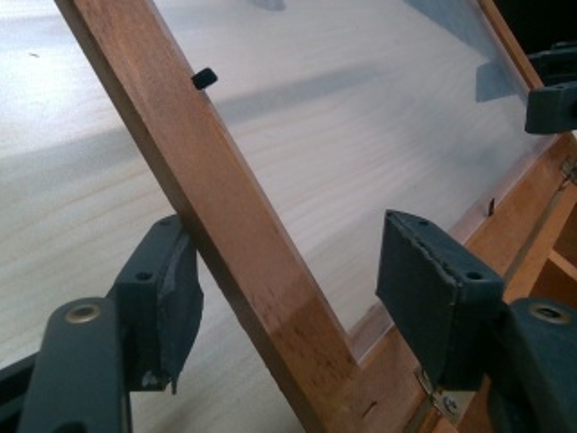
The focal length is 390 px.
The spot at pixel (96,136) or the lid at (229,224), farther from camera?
The spot at pixel (96,136) is the more distant one.
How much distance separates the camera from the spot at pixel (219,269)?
0.08 metres, roughly.
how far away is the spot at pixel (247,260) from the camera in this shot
The spot at pixel (247,260) sits about 0.08 metres away.
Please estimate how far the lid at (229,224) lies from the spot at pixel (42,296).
Straight line: 0.09 metres.
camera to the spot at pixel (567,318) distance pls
It's 0.07 metres away.
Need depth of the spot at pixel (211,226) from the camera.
Roughly 0.08 metres.
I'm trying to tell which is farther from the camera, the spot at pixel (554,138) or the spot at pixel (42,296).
The spot at pixel (554,138) is the more distant one.
